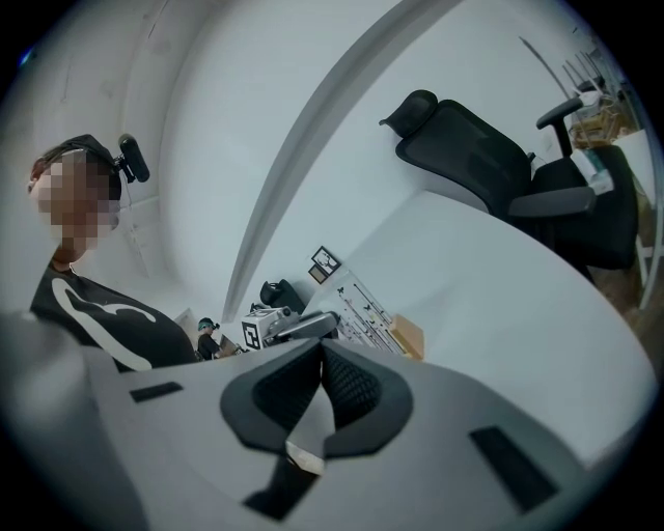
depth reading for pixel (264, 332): 25.2 cm
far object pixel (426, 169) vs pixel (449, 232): Pixel (426, 169)
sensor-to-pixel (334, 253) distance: 113.4 cm
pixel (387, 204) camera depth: 85.3 cm
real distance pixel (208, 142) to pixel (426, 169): 145.0 cm
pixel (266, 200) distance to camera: 104.6 cm
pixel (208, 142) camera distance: 83.3 cm
